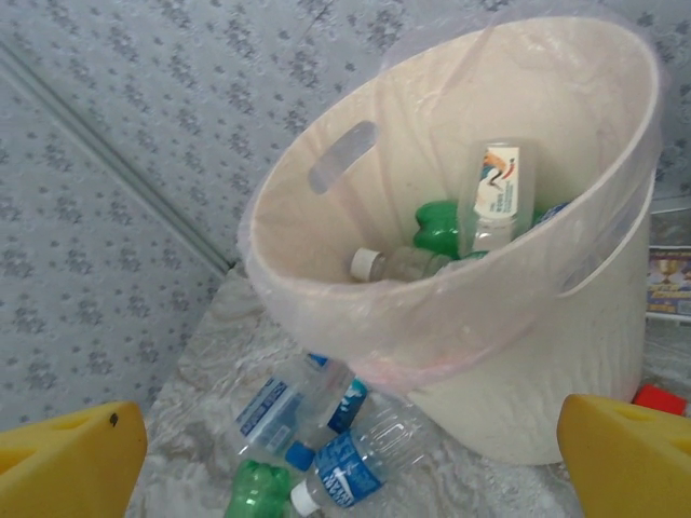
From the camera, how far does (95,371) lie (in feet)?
2.307

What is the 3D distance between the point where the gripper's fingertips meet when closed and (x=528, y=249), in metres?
0.116

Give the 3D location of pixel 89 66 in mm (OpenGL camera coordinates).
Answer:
(-384, 288, -622)

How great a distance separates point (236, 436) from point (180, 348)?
1.281 ft

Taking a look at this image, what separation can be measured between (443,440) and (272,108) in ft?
1.550

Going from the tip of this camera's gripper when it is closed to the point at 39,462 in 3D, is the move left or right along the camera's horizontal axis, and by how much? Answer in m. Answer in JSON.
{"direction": "left", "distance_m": 0.049}

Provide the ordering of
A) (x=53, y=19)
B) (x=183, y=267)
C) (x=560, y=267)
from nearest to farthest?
(x=560, y=267), (x=53, y=19), (x=183, y=267)

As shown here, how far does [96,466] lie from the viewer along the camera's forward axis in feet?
0.254

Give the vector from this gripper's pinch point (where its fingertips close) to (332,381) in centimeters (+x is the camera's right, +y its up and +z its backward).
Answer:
(-1.9, -10.9, -40.6)

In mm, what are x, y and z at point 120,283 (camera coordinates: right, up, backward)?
(-407, -43, -753)

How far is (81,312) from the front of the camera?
2.276 ft

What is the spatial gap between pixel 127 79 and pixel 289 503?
2.035ft

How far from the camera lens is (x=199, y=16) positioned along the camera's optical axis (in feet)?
1.674

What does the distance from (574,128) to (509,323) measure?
20.5 cm

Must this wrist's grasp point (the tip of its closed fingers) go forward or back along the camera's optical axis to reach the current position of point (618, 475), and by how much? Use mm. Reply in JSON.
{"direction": "back", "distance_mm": 19}

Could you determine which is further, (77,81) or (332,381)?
(77,81)

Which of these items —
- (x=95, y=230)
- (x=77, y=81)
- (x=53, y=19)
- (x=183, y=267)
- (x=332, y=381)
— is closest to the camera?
(x=332, y=381)

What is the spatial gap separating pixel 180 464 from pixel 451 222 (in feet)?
1.663

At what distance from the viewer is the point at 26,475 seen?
0.062 metres

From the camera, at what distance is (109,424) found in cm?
8.1

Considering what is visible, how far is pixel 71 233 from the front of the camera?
2.275 feet

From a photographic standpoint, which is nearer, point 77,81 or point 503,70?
point 503,70

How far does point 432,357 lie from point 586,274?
8.8cm

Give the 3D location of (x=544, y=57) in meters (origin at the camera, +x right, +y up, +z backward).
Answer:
(0.145, 0.148, -0.306)

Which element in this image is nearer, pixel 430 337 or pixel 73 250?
pixel 430 337

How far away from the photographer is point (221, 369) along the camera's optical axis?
2.261 feet

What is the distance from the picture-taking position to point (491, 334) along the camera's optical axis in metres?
0.207
